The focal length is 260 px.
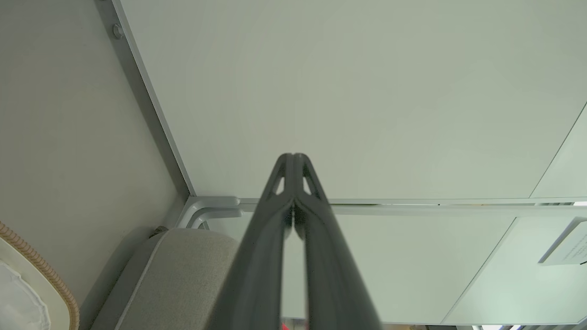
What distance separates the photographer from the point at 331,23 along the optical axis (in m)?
0.606

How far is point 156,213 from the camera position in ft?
2.785

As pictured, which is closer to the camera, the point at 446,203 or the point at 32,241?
the point at 32,241

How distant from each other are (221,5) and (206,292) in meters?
0.694

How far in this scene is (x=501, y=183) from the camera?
791 millimetres

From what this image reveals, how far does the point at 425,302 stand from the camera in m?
1.171

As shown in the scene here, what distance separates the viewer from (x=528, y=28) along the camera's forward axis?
0.559 meters

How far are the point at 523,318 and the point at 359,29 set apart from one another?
1493 mm

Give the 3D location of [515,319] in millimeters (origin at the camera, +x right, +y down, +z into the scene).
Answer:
(1038, 722, 1162)

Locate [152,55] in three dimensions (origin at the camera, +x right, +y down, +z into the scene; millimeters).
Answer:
(-376, -295, 670)

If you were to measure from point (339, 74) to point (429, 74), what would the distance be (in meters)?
0.219

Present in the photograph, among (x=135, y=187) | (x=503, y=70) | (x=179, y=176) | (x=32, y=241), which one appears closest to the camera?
(x=32, y=241)

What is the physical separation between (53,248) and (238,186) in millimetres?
519

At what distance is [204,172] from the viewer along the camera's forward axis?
879mm

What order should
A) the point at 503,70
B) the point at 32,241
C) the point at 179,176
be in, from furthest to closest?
1. the point at 179,176
2. the point at 503,70
3. the point at 32,241

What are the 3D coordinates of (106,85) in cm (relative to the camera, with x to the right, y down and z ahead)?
(-50.5, -21.5, 66.5)

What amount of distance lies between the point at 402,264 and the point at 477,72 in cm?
74.9

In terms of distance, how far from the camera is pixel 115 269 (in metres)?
0.657

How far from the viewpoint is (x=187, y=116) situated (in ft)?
2.509

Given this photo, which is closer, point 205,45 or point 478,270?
point 205,45

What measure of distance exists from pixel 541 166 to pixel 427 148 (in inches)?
13.63

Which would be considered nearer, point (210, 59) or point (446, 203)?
point (210, 59)

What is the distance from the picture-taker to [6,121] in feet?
1.377
